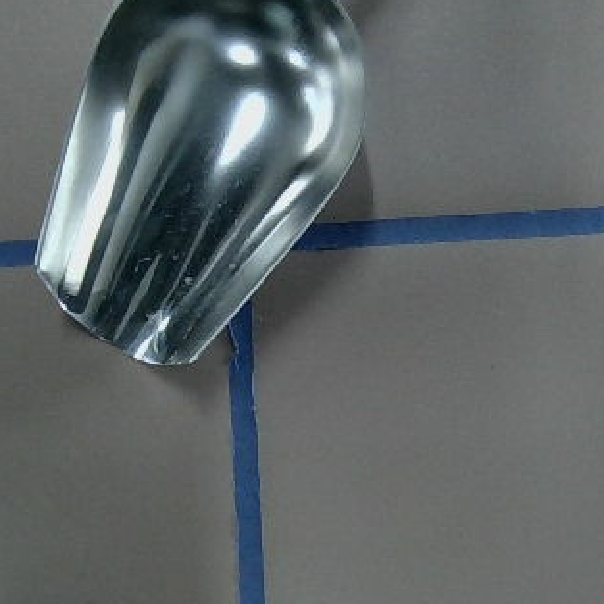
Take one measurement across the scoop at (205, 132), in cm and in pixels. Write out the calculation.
Real span ≈ 9.7 cm
Endpoints: (81, 95), (347, 174)
Span in pixels = √((347 - 81)² + (174 - 95)²) = 277 px
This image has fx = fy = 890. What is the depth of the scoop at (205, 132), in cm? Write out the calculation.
Distance = focal length × real span / span in pixels = 890 × 9.7 / 277 = 31.2 cm
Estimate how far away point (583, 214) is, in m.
0.337
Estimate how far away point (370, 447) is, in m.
0.342
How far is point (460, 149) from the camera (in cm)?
33.9
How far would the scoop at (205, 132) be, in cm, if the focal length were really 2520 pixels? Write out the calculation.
Distance = focal length × real span / span in pixels = 2520 × 9.7 / 277 = 88.2 cm
